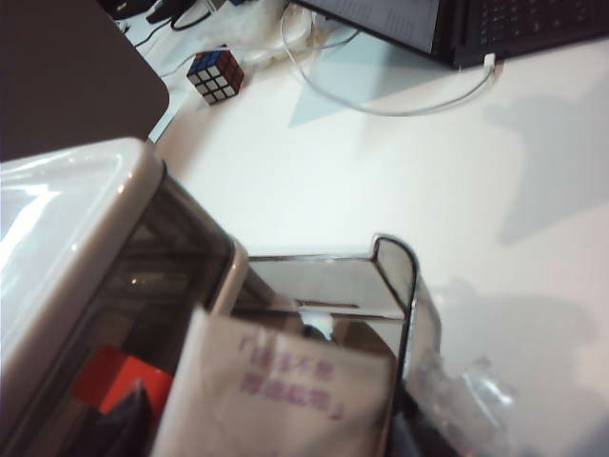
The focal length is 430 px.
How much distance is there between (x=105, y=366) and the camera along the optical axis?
4.58 inches

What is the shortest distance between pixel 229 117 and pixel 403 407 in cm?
64.2

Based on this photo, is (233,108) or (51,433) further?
(233,108)

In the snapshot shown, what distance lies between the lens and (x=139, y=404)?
0.290ft

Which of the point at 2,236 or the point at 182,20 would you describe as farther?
the point at 182,20

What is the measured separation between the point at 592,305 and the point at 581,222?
68mm

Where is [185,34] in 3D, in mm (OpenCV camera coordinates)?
(-275, -420, 937)

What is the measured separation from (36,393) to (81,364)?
0.50 inches

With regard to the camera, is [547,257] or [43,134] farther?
[43,134]

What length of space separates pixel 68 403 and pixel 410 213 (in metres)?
0.330

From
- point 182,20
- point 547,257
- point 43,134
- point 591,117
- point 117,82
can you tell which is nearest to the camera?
point 547,257

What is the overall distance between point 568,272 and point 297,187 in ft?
0.940

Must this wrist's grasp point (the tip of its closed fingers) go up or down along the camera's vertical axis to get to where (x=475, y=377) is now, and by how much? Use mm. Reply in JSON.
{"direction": "down", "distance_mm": 58}

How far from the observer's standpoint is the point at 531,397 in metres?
0.267

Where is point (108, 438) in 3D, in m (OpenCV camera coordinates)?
(-0.037, 0.037, 0.078)

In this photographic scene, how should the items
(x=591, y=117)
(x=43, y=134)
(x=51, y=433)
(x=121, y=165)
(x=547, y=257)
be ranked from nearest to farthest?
(x=51, y=433), (x=121, y=165), (x=547, y=257), (x=591, y=117), (x=43, y=134)

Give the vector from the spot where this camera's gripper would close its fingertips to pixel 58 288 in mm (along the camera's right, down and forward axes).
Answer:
(-51, -24, 9)

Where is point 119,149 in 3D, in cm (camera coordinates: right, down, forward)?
(-6.0, -2.5, 13.6)

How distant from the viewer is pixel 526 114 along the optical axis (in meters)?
0.407

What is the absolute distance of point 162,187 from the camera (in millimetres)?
135

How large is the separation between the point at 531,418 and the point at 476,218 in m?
0.160

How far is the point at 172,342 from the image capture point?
13.7 cm

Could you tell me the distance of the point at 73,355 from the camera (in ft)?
0.362

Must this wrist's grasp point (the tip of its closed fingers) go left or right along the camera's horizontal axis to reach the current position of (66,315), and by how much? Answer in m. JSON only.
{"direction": "left", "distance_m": 0.051}

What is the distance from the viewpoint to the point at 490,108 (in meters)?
0.434

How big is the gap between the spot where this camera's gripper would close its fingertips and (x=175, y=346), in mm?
55

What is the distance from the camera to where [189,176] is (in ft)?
2.038
